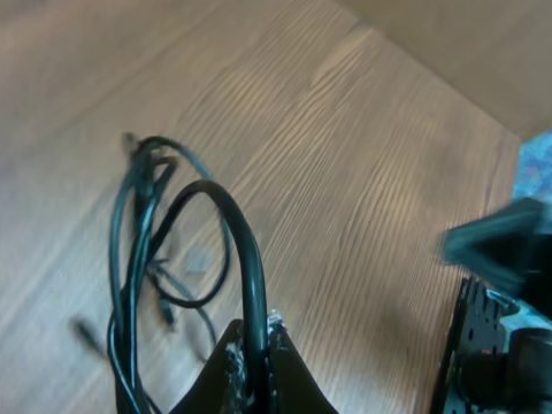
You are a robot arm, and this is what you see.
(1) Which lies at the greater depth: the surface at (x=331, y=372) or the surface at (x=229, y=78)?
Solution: the surface at (x=229, y=78)
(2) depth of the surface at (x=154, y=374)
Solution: 378 mm
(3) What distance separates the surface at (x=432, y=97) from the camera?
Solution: 751 mm
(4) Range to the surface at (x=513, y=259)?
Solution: 241 mm
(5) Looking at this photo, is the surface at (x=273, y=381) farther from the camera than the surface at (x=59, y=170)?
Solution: nope
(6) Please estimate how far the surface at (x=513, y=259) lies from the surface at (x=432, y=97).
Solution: 591 mm
